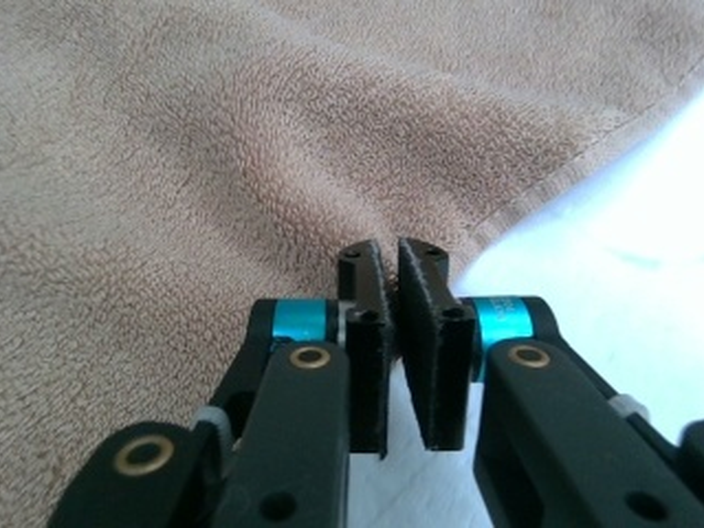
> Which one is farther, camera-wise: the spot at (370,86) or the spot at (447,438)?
The spot at (370,86).
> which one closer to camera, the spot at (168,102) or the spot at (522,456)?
The spot at (522,456).
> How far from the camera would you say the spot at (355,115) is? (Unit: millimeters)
Around 137 millimeters.
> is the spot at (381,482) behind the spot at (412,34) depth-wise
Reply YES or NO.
NO.
